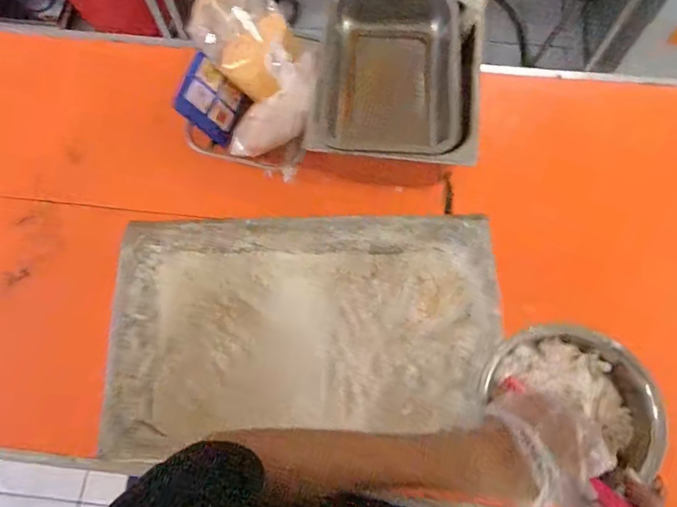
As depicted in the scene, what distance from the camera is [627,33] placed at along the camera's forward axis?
4.955ft

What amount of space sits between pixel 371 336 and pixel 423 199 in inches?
12.06

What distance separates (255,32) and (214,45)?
0.078 meters

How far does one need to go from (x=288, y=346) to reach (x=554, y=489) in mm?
463

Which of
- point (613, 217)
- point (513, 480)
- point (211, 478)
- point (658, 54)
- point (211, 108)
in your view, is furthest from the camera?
point (658, 54)

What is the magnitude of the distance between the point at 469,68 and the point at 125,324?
0.646 metres

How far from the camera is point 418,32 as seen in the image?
902 mm

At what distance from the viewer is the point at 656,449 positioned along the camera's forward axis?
0.474 meters

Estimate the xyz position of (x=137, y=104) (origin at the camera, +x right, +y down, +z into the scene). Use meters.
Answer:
(-0.461, -0.342, 1.113)

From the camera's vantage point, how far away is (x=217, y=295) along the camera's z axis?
79.8cm

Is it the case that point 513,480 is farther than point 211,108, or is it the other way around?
point 211,108

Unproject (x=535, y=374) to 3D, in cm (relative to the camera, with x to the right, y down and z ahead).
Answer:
(21.3, 13.0, 52.3)

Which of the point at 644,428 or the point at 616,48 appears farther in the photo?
the point at 616,48

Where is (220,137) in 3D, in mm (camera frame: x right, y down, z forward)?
(-213, -211, 879)

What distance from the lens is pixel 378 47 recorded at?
0.899 metres

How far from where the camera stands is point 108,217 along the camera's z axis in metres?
1.049

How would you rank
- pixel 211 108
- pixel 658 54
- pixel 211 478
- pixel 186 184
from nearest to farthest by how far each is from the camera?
pixel 211 478 < pixel 211 108 < pixel 186 184 < pixel 658 54

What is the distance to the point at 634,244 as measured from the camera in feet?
3.346

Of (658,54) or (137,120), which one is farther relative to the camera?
(658,54)

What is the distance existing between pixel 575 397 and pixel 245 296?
506mm

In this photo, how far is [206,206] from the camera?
1187 mm

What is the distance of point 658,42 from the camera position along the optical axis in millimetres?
1473

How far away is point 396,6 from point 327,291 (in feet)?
1.787
